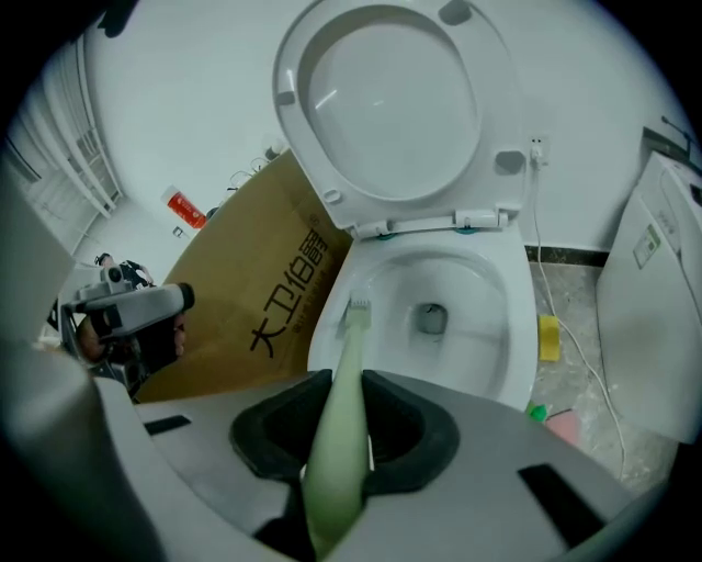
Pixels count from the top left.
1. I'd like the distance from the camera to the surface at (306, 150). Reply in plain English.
The distance from the camera to the surface at (306, 150) is 24.4 cm.
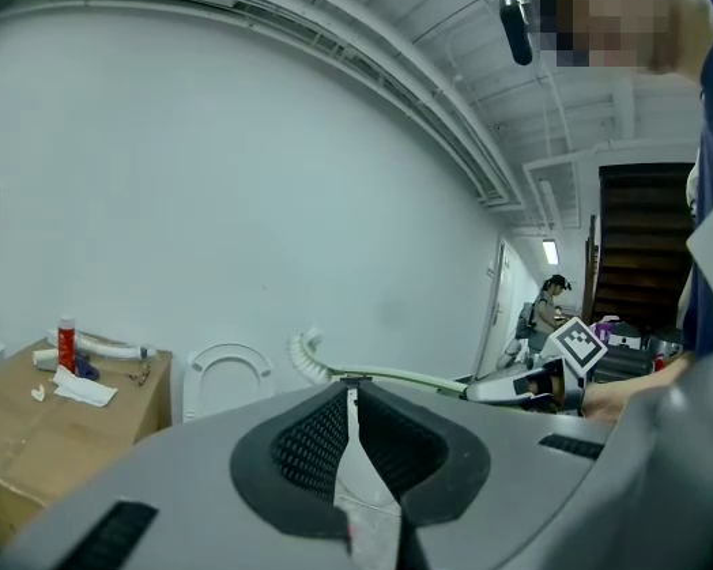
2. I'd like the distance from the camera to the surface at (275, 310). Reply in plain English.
The distance from the camera to the surface at (275, 310) is 100.7 cm.
